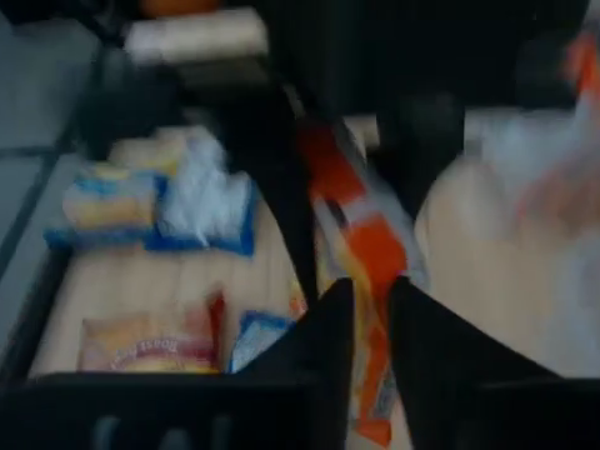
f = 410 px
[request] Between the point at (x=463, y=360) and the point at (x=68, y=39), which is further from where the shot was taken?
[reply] point at (x=68, y=39)
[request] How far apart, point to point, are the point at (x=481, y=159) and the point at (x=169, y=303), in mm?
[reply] 362
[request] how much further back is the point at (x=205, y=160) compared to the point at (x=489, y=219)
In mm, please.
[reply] 71
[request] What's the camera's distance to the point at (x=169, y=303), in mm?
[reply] 413
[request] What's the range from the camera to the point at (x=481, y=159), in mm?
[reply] 430
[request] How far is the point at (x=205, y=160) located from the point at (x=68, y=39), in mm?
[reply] 2519
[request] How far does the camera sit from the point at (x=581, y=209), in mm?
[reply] 380
